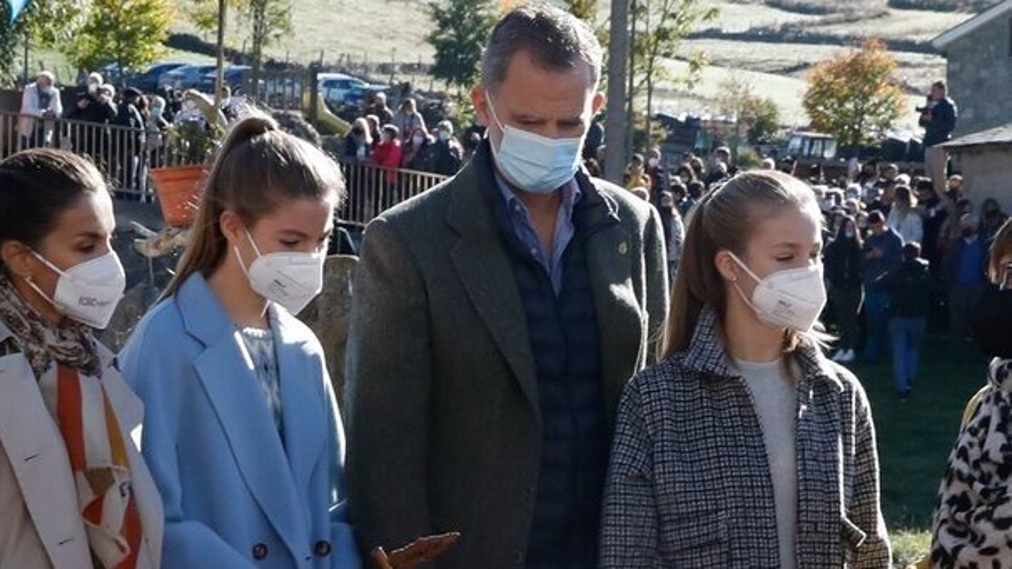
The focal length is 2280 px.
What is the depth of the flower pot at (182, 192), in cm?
903.1
